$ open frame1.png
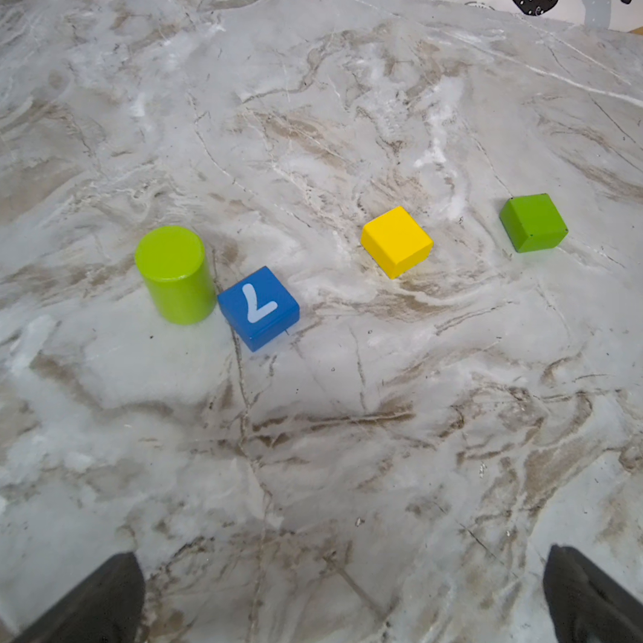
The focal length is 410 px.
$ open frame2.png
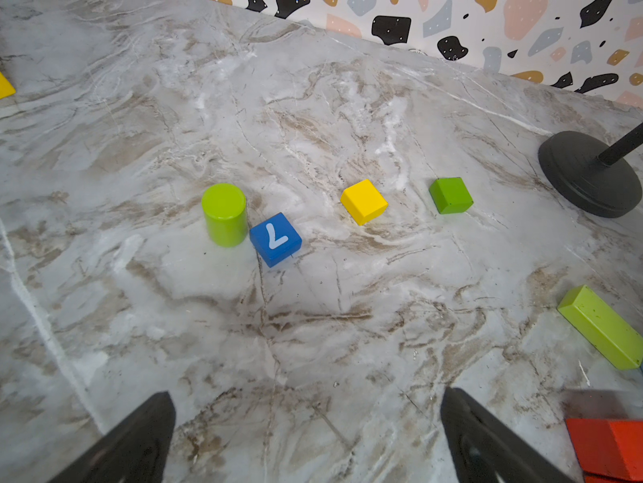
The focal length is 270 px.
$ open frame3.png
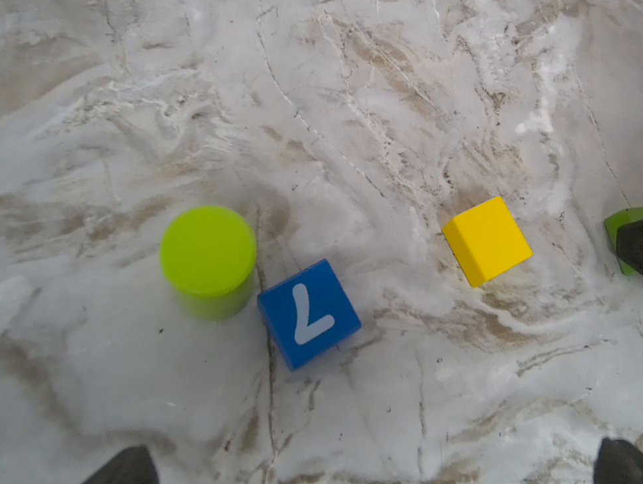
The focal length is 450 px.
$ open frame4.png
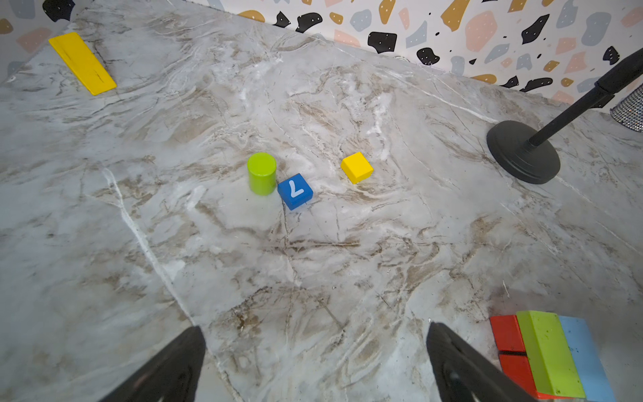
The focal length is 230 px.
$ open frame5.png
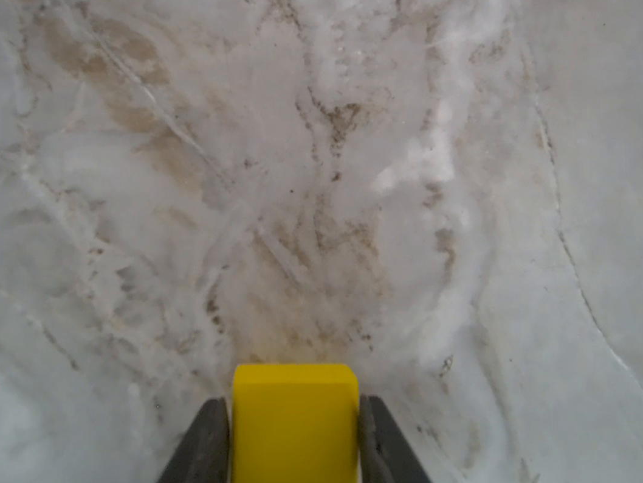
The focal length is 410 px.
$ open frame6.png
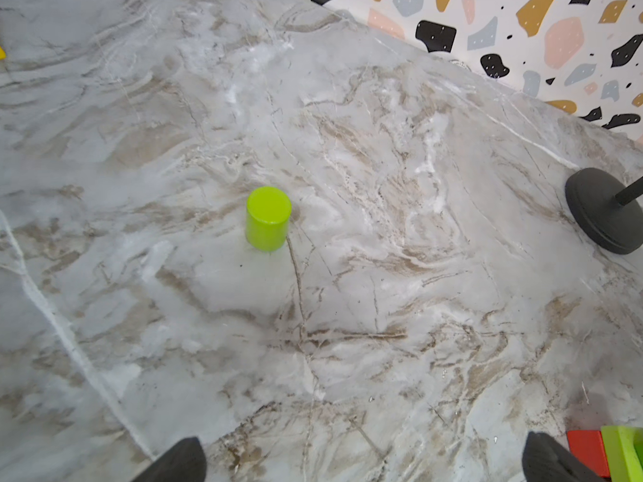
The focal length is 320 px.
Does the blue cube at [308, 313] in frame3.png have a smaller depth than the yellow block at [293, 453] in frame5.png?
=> No.
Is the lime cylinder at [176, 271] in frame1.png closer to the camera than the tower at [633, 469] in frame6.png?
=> Yes.
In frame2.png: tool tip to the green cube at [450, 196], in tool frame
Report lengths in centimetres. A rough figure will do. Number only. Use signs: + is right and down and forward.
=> [+14, -2, +19]
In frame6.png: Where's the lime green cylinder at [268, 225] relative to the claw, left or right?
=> left
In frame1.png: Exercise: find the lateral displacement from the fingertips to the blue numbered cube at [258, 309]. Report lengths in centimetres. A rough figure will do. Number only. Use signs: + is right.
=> -4
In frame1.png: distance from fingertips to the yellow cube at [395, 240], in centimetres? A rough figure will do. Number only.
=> 18
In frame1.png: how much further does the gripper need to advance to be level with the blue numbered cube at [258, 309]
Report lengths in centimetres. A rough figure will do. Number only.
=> 13
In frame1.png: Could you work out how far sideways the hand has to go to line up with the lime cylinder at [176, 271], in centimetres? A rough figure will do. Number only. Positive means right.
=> -7
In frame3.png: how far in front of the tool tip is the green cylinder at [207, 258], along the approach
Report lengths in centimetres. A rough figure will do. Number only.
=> 6
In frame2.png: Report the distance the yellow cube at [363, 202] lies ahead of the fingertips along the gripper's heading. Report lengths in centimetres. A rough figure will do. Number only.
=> 17
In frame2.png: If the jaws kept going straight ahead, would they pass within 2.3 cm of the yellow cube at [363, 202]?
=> No.
